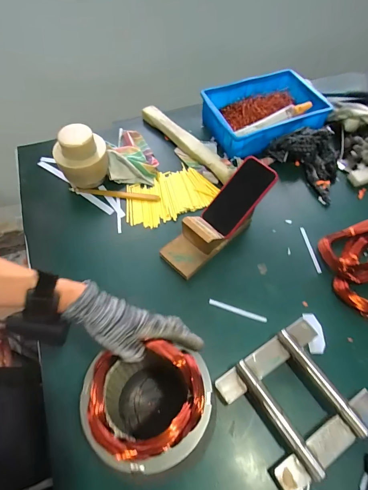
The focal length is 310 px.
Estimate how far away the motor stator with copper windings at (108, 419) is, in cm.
41.7
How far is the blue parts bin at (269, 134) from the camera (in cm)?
83.8
